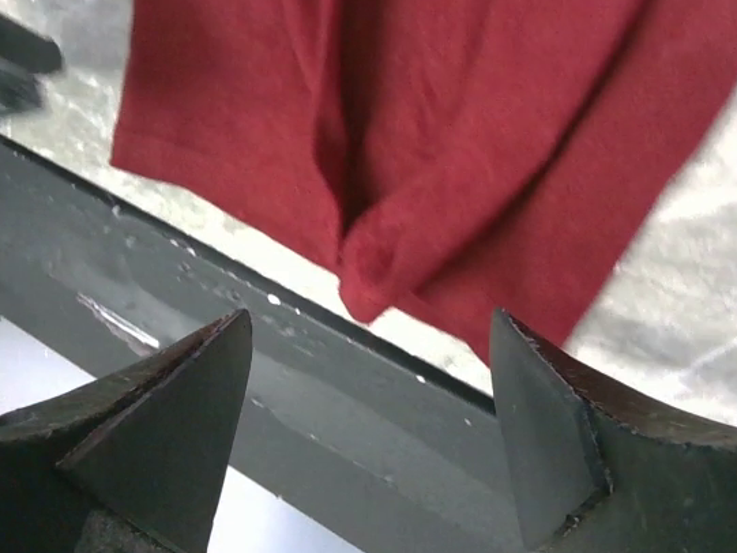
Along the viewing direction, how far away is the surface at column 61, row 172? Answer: roughly 0.300 m
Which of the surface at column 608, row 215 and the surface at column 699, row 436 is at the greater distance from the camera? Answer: the surface at column 608, row 215
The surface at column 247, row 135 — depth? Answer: roughly 0.225 m
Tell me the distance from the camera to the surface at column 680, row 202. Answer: roughly 0.168 m
